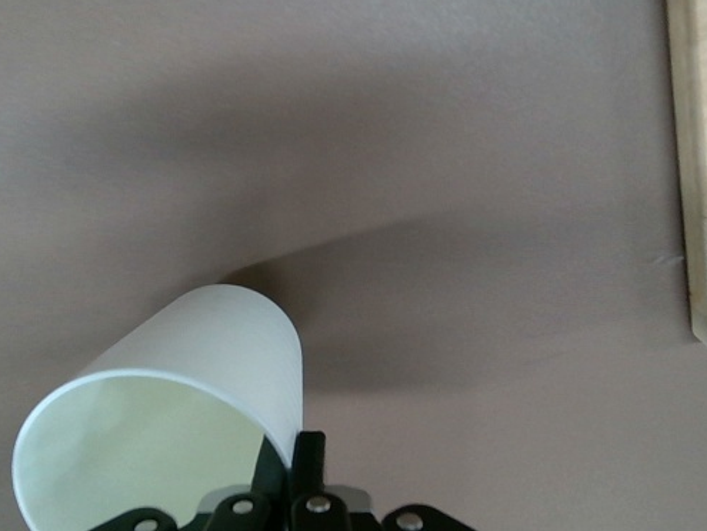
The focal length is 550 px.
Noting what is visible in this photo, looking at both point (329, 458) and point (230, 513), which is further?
point (329, 458)

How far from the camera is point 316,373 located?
227 millimetres

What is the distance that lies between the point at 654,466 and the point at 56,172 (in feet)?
0.88

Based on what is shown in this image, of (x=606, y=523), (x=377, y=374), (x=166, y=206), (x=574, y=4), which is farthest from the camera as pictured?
(x=606, y=523)

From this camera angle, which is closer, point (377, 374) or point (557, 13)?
point (557, 13)

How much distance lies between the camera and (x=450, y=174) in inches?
7.76

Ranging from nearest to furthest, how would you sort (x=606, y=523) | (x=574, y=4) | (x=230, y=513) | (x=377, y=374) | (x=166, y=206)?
(x=230, y=513) < (x=574, y=4) < (x=166, y=206) < (x=377, y=374) < (x=606, y=523)

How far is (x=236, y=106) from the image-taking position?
0.19 metres

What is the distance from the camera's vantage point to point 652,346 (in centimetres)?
21.9

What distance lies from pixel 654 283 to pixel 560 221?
44 millimetres

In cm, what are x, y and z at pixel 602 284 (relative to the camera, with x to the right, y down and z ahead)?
(9.3, 0.7, 21.1)

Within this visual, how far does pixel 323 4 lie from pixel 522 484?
0.21 m

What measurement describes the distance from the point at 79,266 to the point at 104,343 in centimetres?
3.5

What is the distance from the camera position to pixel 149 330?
6.37 inches

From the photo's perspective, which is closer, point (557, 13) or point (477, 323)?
point (557, 13)

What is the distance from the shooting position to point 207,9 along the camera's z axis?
0.18 m

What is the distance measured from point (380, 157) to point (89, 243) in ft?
0.38

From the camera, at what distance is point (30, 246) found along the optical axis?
210 mm

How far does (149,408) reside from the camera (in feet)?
0.63

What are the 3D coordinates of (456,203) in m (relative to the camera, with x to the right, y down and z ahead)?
(0.037, -0.022, 0.201)

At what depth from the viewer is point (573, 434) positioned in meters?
0.23

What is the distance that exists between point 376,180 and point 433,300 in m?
0.05

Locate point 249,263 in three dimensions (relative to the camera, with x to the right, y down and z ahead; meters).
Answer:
(-0.040, -0.001, 0.211)
